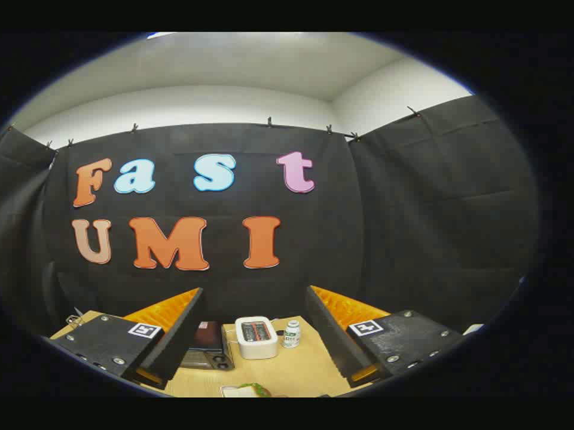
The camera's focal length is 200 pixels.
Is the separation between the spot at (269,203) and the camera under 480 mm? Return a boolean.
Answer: False
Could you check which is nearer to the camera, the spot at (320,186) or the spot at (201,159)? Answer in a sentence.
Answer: Between the spot at (320,186) and the spot at (201,159), the lens is nearest to the spot at (201,159).
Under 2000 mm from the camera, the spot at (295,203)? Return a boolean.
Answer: True
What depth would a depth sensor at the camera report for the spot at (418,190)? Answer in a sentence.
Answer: The distance from the camera to the spot at (418,190) is 803 mm.
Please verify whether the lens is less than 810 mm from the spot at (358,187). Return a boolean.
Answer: False
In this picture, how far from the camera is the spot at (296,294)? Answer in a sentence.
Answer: The estimated depth of the spot at (296,294) from the camera is 918 mm.
